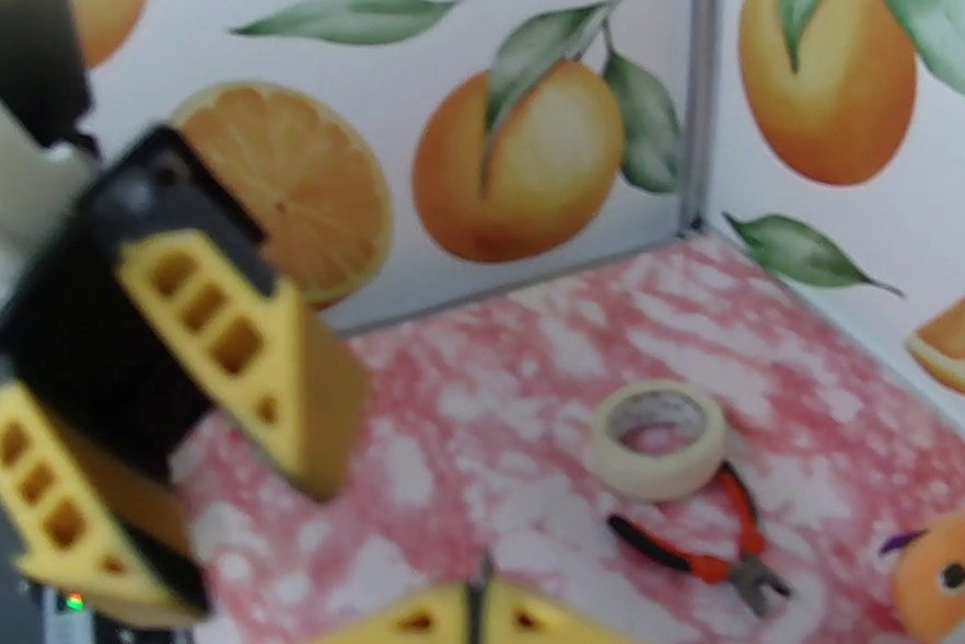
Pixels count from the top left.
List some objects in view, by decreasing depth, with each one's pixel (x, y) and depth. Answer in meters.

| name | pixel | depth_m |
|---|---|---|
| masking tape roll | [695, 414] | 0.604 |
| red and black pliers | [748, 574] | 0.482 |

